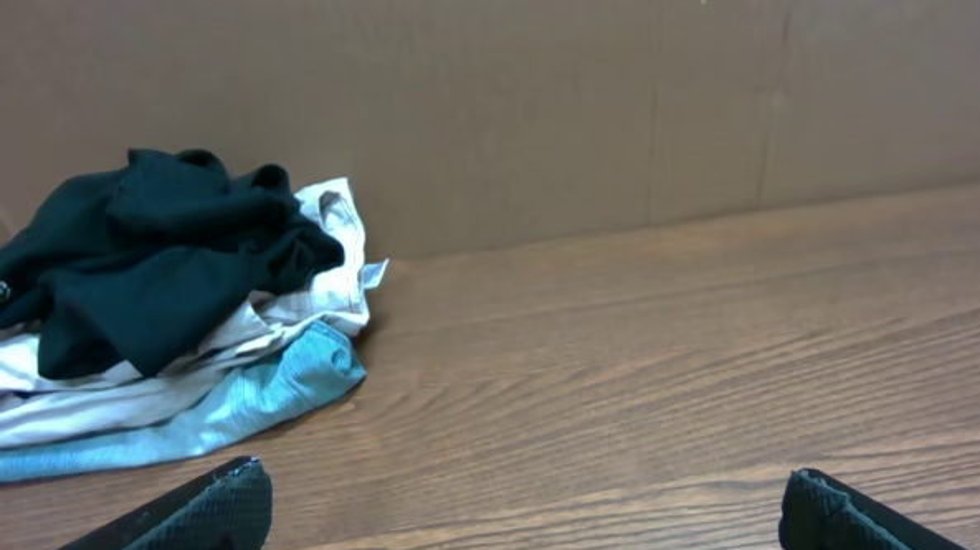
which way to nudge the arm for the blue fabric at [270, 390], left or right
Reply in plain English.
To grasp the blue fabric at [270, 390], the jaws have to slide left.
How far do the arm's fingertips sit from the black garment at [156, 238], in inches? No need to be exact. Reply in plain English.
The gap between the jaw tips and the black garment at [156, 238] is about 14 inches.
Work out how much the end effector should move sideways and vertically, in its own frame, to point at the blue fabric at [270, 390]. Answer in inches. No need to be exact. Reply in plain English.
Aligning the claw with the blue fabric at [270, 390] in the gripper's own frame takes 7 inches left and 6 inches down.
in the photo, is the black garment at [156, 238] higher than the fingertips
Yes.
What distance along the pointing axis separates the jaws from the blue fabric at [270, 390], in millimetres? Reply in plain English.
Projected onto the approach axis, the distance from the fingertips to the blue fabric at [270, 390] comes to 227 millimetres.
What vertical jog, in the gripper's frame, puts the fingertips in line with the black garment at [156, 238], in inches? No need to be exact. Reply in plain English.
The gripper's vertical error to the black garment at [156, 238], expressed in its own frame, is 2 inches down.
